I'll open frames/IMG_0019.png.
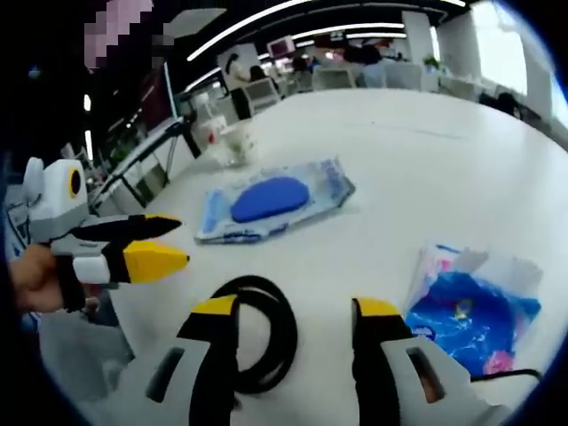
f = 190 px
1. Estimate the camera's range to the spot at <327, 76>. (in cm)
Approx. 161.5 centimeters
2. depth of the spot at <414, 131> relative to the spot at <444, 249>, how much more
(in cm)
Approx. 17.4 centimeters
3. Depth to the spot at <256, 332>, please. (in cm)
Approx. 14.1 centimeters
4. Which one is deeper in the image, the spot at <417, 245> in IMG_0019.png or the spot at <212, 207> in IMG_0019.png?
The spot at <212, 207> in IMG_0019.png
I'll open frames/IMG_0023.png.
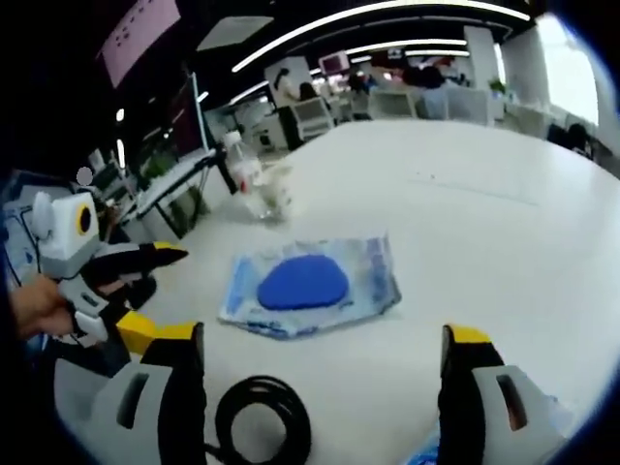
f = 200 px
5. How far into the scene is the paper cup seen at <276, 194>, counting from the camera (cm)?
Approx. 32.6 centimeters
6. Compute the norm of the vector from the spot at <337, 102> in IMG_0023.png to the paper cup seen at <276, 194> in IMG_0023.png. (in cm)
Approx. 280.9 centimeters
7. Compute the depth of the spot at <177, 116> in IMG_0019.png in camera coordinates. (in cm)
Approx. 43.2 centimeters
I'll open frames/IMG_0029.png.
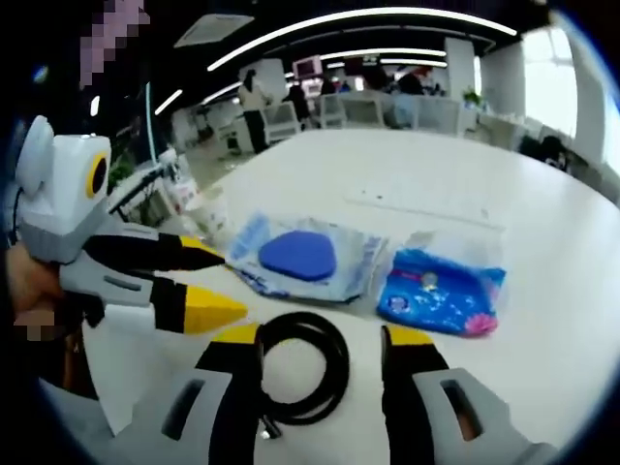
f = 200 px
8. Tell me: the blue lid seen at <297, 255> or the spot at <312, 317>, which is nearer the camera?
The spot at <312, 317>
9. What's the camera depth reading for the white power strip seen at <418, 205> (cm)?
Approx. 31.9 centimeters
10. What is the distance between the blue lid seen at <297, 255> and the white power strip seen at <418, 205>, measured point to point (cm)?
Approx. 21.9 centimeters
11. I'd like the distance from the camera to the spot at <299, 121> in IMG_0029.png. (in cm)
Approx. 239.4 centimeters
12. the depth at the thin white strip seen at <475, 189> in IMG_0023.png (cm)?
Approx. 28.6 centimeters
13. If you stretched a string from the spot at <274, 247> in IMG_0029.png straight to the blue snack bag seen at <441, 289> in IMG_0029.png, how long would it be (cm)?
Approx. 21.4 centimeters
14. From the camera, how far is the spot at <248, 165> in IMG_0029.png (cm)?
Approx. 65.1 centimeters
